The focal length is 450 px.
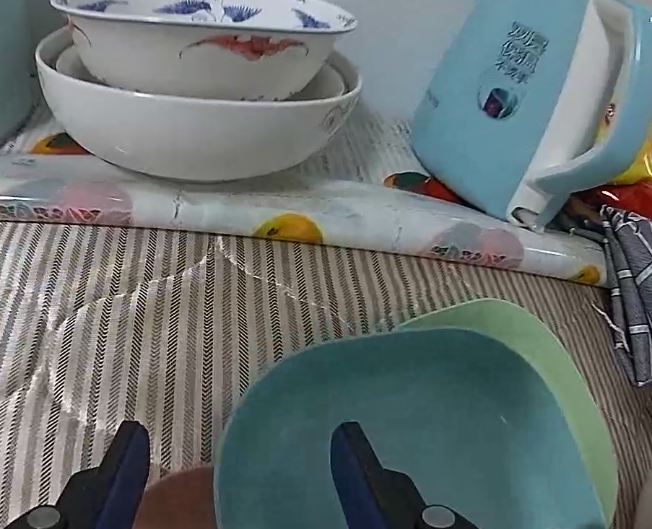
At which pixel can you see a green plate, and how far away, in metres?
(557,366), 0.221 metres

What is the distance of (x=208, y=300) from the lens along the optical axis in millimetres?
206

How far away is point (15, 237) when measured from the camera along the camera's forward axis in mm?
192

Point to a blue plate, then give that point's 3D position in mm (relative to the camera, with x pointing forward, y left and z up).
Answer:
(455,432), at (158, -52, -62)

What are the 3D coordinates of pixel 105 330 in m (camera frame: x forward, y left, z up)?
(0.177, 0.097, -0.028)

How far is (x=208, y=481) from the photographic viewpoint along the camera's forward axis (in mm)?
125

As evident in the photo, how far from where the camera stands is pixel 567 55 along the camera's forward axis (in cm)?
24.1

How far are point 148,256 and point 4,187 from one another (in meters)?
0.090

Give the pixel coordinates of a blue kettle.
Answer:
(528,92)

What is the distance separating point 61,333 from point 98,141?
96 mm

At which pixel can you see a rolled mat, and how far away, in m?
(174, 203), 0.214 m

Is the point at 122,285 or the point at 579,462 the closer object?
the point at 579,462

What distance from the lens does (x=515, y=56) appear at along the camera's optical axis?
0.262m

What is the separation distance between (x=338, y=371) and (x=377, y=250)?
0.417ft

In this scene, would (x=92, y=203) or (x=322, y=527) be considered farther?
(x=92, y=203)

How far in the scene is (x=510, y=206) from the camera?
0.310m

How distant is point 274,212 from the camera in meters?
0.231

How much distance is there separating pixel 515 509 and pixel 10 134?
35.7 centimetres

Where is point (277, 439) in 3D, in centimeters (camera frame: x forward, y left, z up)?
(12.9, 1.4, -5.3)

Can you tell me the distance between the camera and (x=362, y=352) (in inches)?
5.75

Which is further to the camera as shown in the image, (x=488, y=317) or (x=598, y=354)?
(x=598, y=354)
